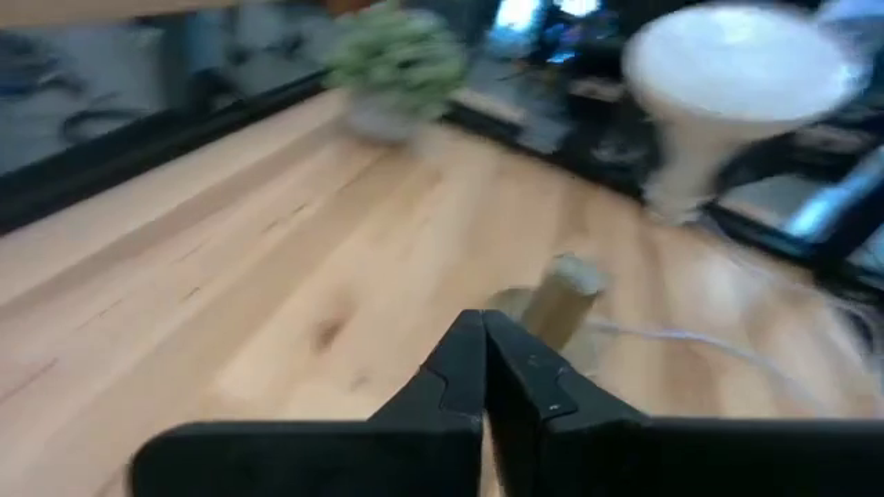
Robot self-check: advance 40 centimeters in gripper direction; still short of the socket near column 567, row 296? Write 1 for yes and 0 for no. 0
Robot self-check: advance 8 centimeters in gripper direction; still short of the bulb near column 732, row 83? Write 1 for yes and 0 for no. 1
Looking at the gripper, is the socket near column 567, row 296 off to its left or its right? Right.
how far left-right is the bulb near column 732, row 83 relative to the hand 5.2 inches to the right.
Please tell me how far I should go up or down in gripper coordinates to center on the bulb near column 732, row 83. 2.3 inches up.
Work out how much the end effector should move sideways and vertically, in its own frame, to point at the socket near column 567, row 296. 2.9 inches to the right, then 3.1 inches down.
